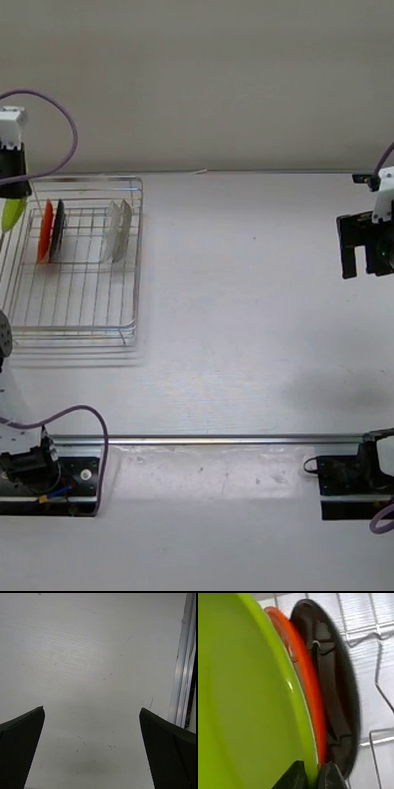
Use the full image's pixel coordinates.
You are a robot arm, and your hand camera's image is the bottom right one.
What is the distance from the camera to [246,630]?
0.18 metres

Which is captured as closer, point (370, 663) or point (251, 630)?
point (251, 630)

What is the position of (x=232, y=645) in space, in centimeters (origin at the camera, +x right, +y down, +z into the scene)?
(-3.1, -2.2, 19.9)

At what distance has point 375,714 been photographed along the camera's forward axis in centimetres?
39.2

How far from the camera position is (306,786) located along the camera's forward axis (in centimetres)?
12.9

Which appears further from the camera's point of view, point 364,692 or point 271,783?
point 364,692

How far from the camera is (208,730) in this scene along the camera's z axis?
237 millimetres

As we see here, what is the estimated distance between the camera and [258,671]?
0.606ft

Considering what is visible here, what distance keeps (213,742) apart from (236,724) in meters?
0.03

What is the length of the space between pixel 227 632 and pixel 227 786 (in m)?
0.09

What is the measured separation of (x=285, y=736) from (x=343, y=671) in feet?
0.34

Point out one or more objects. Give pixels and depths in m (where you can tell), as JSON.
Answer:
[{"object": "lime green plate", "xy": [223, 706], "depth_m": 0.224}, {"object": "black plate", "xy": [336, 686], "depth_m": 0.272}, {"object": "red-orange plate", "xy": [307, 681]}]

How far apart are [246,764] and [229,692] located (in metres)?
0.04

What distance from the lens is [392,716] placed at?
15.38 inches

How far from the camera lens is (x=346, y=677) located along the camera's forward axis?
262 mm

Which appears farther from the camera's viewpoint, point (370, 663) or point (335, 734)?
point (370, 663)

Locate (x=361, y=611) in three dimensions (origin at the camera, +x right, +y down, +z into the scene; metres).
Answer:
(0.068, -0.081, 0.399)

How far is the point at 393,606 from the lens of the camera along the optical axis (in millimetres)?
396
